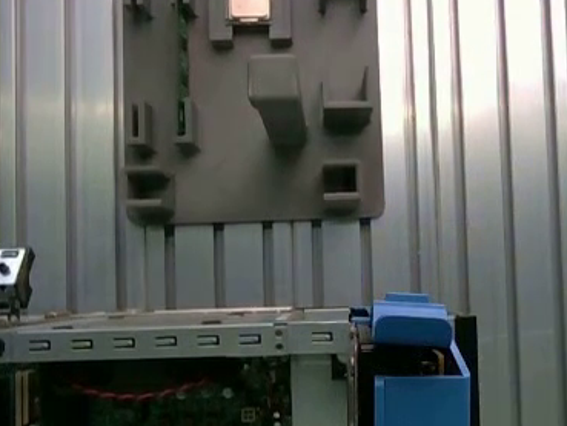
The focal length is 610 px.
Query: The spot at 418,186 — depth in centimetres?
Result: roughly 49.3 centimetres
Query: How far is it from the spot at 152,200 over to the spot at 418,186 in centimetres?
Result: roughly 20.8 centimetres
Query: The spot at 495,31 from the spot at 76,125, distance in centimetres?
Result: roughly 35.5 centimetres
Query: the depth at the spot at 232,143 in centimetres?
Result: roughly 50.1 centimetres
